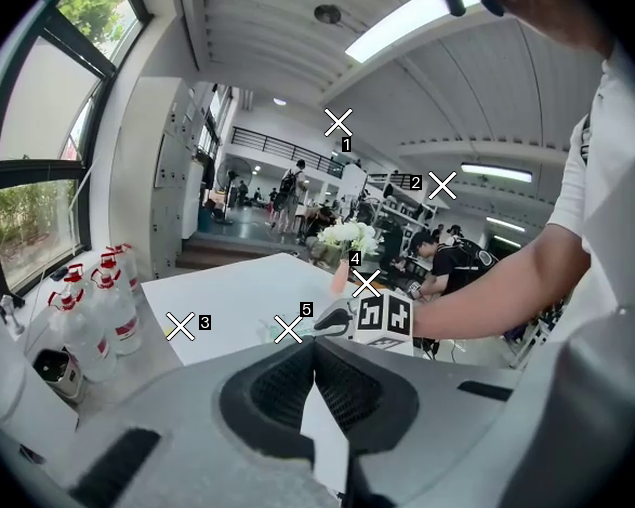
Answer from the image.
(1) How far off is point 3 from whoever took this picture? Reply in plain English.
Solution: Roughly 0.27 m from the viewpoint.
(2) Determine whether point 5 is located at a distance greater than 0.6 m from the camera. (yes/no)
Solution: No
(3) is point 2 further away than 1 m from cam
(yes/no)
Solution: Yes
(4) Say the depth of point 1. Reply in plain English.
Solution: That's 2.50 m.
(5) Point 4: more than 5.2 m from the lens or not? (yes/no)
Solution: No
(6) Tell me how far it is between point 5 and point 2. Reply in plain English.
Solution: I get 5.01 m.
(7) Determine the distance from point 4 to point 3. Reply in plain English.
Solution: 2.13 m
